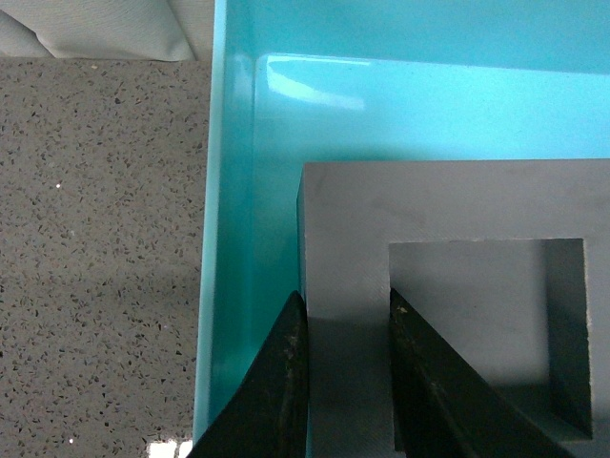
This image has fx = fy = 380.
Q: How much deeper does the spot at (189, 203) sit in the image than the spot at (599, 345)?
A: Something like 11.7 centimetres.
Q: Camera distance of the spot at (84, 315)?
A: I'd estimate 19.3 centimetres.
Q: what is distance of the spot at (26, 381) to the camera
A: Looks like 18.5 centimetres.
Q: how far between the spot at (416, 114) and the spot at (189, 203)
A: approx 14.5 centimetres
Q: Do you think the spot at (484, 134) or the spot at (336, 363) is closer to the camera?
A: It's the spot at (336, 363).
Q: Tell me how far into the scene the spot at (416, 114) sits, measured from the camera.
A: About 23.2 centimetres from the camera.
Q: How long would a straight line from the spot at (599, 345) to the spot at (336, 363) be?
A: Around 6.5 centimetres.
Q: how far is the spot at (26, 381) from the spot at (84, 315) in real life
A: I get 3.9 centimetres.
